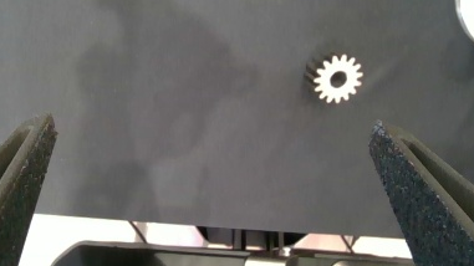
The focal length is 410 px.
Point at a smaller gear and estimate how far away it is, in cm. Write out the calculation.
Position in the image: (335, 81)
Edges: (314, 88), (359, 71)
Size in the image = sqrt((359 - 314)^2 + (88 - 71)^2) = 48 px
Physical size: about 4.1 cm
Depth = focal length * physical size / size in the image = 410 * 4.1 / 48 = 35.0 cm
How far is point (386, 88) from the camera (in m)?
0.375
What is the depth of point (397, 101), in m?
0.381
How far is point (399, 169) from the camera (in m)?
0.108
